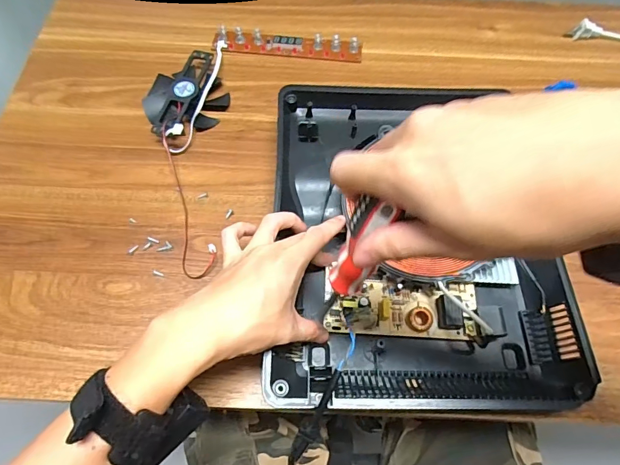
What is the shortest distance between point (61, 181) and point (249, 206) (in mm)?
217

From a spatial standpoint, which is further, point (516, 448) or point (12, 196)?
point (516, 448)

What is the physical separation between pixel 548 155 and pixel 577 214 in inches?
0.91

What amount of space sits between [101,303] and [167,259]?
0.07m

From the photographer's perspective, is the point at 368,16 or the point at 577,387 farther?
the point at 368,16

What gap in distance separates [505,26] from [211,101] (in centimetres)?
46.1

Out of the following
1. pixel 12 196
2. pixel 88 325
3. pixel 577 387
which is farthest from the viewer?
pixel 12 196

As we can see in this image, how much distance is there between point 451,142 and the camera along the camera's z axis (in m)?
0.17

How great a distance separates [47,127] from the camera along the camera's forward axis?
507 millimetres

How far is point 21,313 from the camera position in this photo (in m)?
0.41

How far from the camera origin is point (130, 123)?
512mm

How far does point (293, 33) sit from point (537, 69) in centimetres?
34.5

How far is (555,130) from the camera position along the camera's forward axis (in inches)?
5.97

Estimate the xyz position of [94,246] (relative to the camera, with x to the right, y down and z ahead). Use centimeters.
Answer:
(-22.9, 1.4, 44.0)

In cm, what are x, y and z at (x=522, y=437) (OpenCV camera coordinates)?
(27.3, 26.2, 52.8)

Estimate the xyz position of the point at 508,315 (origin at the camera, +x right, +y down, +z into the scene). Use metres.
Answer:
(0.193, 0.081, 0.401)

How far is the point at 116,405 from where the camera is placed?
0.26 metres

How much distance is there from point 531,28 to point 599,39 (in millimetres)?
100

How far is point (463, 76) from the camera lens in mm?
566

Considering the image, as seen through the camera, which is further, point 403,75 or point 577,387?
point 403,75

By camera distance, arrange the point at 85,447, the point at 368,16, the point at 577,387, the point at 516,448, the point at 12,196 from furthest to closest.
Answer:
the point at 368,16
the point at 516,448
the point at 12,196
the point at 577,387
the point at 85,447

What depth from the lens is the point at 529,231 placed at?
15.6 cm

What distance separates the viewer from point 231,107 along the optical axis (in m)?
0.53
